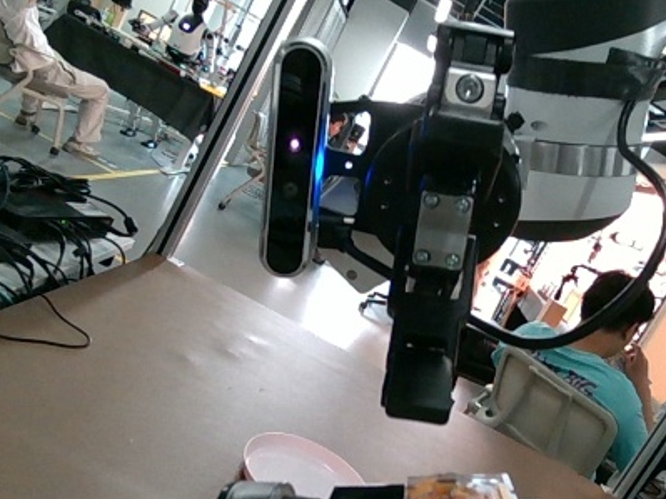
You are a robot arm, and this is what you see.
How far is the surface at column 47, row 251 from me, looking through this camera?
(A) 400 mm
(B) 687 mm
(C) 1180 mm
(D) 233 mm
(C)
How far is the surface at column 499, row 383 from me, looking through this camera?
(A) 7130 mm
(B) 957 mm
(C) 1869 mm
(D) 3650 mm
(C)
How far is the surface at column 553, row 226 from me, looking through this camera?
(A) 389 mm
(B) 224 mm
(A)
How far is the surface at column 64, row 484 from me, looking through this camera?
(A) 1378 mm
(B) 669 mm
(B)
How far is the surface at column 404, row 364 from me, looking through this camera?
(A) 253 mm
(B) 87 mm
(C) 432 mm
(D) 149 mm
(A)
How far is the surface at column 327, row 354 from me, looking through this camera?
(A) 770 mm
(B) 1412 mm
(B)
distance from camera to the surface at column 506, row 172?
(A) 62 mm
(B) 256 mm
(C) 126 mm
(D) 30 mm
(B)
Please determine how far apart the surface at column 47, row 251 and the surface at column 327, row 354 are.
(A) 1242 mm
(B) 578 mm
(C) 847 mm
(B)
